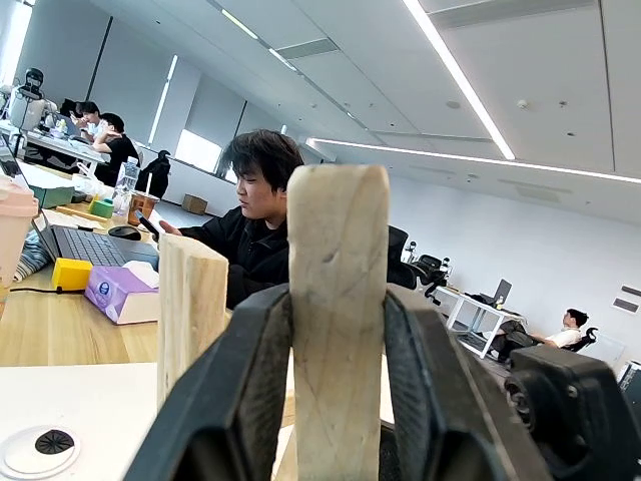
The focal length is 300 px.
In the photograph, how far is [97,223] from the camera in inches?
34.98

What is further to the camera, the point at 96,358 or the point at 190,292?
the point at 96,358

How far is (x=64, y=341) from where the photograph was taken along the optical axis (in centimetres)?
40.7

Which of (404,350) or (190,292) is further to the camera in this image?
(190,292)

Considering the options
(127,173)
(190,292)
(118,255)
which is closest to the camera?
(190,292)

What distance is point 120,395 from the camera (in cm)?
35.2

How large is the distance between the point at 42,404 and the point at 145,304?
224mm

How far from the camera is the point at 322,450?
94 mm

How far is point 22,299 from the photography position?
1.483ft

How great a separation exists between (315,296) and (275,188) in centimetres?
78.7

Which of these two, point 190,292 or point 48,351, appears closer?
point 190,292

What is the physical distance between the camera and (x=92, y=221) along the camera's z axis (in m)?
0.88

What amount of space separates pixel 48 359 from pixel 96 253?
0.38m

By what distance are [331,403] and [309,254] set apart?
1.80 inches

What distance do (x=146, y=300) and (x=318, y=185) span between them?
1.740 feet

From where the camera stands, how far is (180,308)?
0.457ft

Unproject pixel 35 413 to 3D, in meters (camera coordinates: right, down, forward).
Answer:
(-0.283, 0.145, 0.287)

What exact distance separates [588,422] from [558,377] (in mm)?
25

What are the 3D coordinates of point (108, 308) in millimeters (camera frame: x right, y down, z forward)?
(-359, 73, 495)

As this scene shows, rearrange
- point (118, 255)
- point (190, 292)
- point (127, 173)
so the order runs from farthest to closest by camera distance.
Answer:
point (127, 173)
point (118, 255)
point (190, 292)

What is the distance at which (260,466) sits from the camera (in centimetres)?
6.2

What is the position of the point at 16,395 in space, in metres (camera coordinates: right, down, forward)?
(-0.311, 0.131, 0.295)

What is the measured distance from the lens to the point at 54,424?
0.29 metres
